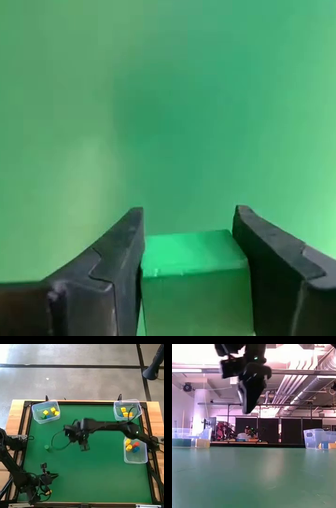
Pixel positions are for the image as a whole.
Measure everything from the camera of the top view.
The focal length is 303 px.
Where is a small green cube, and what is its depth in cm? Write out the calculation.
Pixel: (193, 271)
Opposite edges: (142, 282), (249, 282)
Span in pixels = 249 - 142 = 107 px
True span ~ 2.8 cm
Depth = focal length * true span / span in pixels = 303 * 2.8 / 107 = 7.9 cm
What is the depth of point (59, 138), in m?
0.186
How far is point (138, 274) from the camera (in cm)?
8.2
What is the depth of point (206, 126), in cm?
19.4
